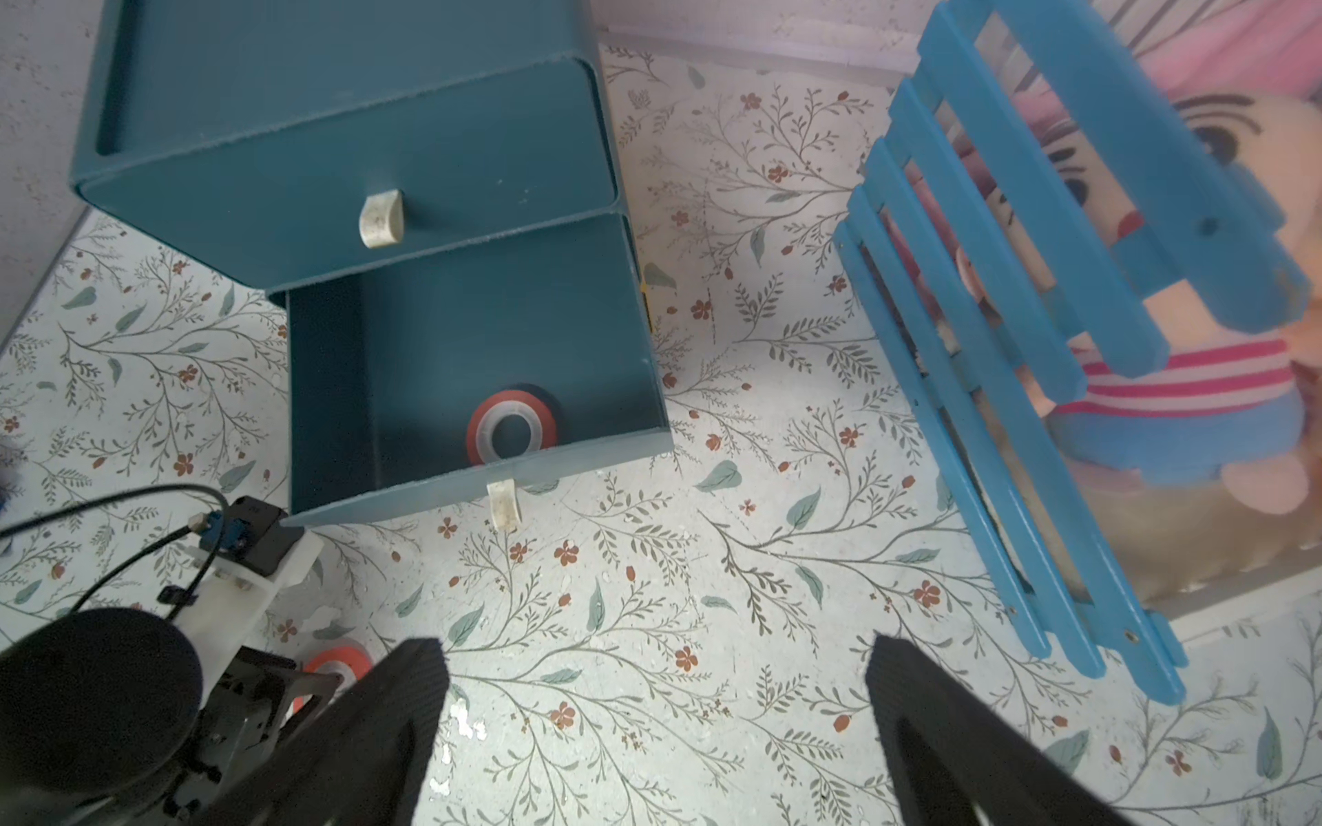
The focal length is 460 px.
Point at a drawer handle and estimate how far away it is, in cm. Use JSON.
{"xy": [383, 208], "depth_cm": 18.4}
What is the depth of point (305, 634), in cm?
33.7
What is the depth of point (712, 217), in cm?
39.0
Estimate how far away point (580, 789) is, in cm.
29.7
